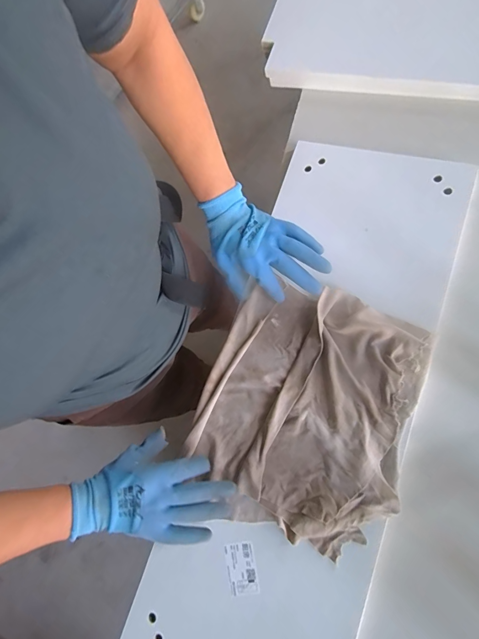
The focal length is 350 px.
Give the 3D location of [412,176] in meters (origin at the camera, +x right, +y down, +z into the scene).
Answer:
(0.262, -0.217, 0.530)

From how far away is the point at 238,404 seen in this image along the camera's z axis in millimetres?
505

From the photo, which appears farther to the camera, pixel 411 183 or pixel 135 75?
pixel 411 183

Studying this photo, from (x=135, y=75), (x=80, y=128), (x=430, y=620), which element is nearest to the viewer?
(x=80, y=128)

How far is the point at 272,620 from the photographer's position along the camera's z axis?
0.447 m

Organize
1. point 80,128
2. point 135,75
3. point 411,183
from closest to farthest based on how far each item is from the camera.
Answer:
point 80,128 < point 135,75 < point 411,183

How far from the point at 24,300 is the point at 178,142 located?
0.286 meters

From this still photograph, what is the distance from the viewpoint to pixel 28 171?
0.614ft

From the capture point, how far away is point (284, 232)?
47.2cm

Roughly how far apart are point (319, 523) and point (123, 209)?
0.420m

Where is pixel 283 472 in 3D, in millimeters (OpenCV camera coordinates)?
(59, 206, 469)

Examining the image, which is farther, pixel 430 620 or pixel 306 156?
pixel 306 156

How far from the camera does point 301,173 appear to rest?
1.874 feet

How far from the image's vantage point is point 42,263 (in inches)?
8.32

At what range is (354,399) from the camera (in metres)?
0.466

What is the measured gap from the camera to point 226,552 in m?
0.466

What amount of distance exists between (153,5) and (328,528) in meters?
0.590

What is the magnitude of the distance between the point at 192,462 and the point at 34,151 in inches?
15.69

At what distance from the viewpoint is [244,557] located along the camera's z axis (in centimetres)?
46.0

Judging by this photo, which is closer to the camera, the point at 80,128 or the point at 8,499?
the point at 80,128

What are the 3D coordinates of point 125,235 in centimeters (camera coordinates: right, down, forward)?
(-8.3, -6.1, 25.2)

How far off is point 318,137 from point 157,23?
0.348 m

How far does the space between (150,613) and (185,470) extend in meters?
0.204
